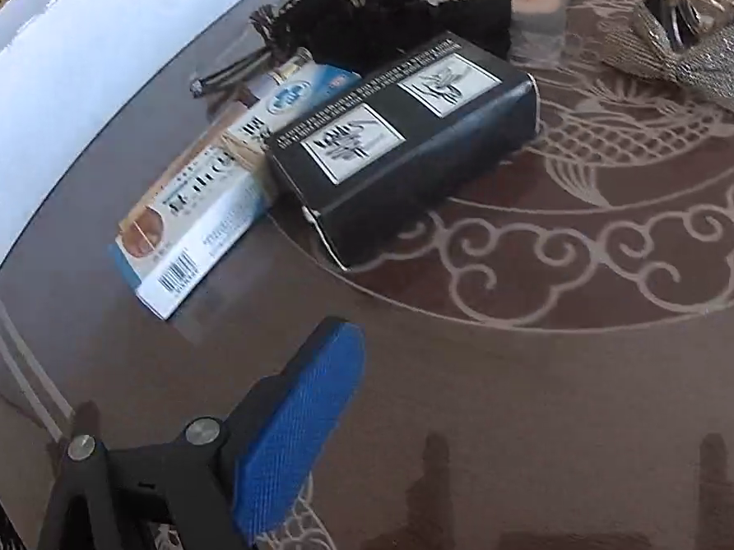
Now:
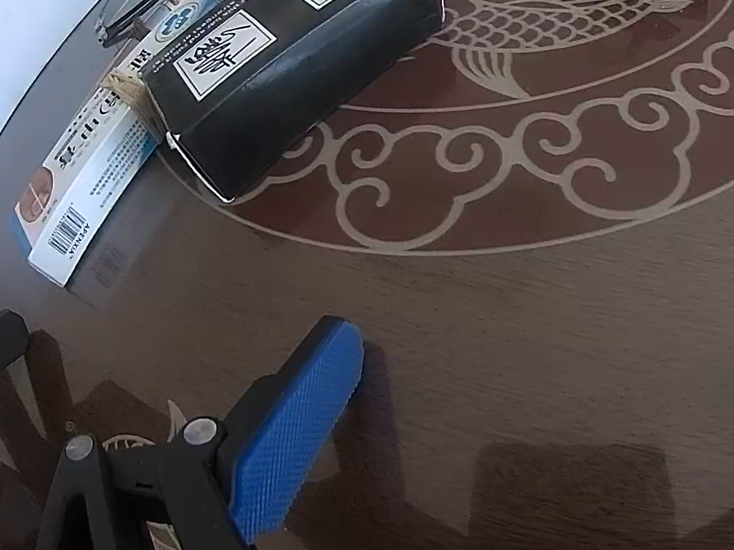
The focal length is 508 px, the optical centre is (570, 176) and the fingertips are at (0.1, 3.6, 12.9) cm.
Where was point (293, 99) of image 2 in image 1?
[412, 191]
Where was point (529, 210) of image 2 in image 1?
[612, 301]
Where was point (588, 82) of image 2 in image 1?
[659, 197]
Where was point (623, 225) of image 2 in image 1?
[686, 317]
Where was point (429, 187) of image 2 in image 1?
[530, 276]
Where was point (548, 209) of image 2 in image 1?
[627, 301]
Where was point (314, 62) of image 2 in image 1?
[435, 162]
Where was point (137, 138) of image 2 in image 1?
[252, 199]
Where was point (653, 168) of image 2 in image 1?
[710, 273]
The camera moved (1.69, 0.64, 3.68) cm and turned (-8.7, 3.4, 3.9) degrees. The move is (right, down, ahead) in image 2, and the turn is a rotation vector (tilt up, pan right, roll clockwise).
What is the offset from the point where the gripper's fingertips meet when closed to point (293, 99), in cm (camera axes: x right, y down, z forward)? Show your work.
Same point in image 1: (412, 191)
Lens distortion: too large to triangulate
Estimated depth ≈ 13.7 cm
Right of the camera ≈ -8.5 cm
Down from the camera ≈ -2.4 cm
Offset = (right, down, depth) - fingertips = (-8.5, -2.4, 13.7) - (0.1, 3.6, 12.9) = (-8.6, -6.0, 0.8) cm
Between the fingers? no
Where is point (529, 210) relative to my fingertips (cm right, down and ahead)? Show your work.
Same point in image 1: (612, 301)
Lens distortion: small
With the camera's turn undone = (612, 301) rotated by (8.7, -3.4, -3.9) degrees = (587, 219)
Parallax in x = 587 - 529 = 58 px
Pixels from centre = 587 - 570 = 17 px
Depth = (focal length × move right - pixels from centre × move ahead) / parallax = (508 × 1.69 - 17 × 3.68) / 58 = (858.52 - 62.56) / 58 = 795.96 / 58 = 13.7 cm
Right of the camera = (x - centre x) × depth / focal length = (529 - 570) × 13.7 / 508 = -1.1 cm
Down from the camera = (y - centre y) × depth / focal length = (210 - 176) × 13.7 / 508 = 0.9 cm
Offset = (right, down, depth) - fingertips = (-1.1, 0.9, 13.7) - (0.1, 3.6, 12.9) = (-1.2, -2.7, 0.8) cm
Between the fingers? no
